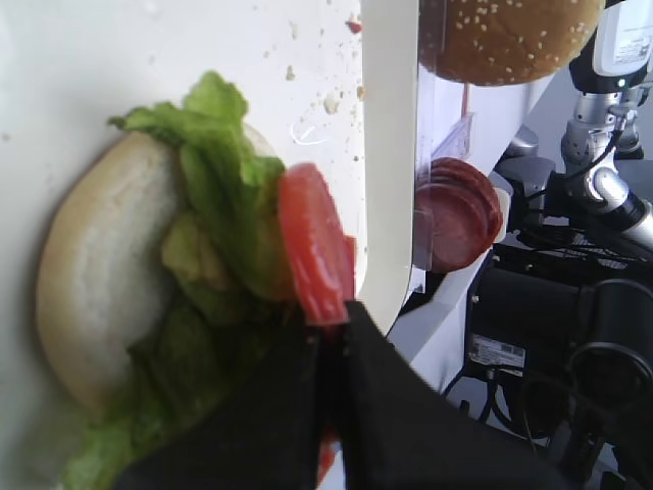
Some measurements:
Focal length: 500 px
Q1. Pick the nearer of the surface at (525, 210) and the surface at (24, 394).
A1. The surface at (24, 394)

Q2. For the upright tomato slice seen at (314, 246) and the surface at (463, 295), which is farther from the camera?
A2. The surface at (463, 295)

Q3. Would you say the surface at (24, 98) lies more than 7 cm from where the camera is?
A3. Yes

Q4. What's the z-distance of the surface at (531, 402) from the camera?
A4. 49.4 cm

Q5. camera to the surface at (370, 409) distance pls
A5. 7.2 cm

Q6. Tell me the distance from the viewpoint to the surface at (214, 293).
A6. 11.8 cm

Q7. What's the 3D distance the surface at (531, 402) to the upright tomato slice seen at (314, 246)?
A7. 47.4 cm

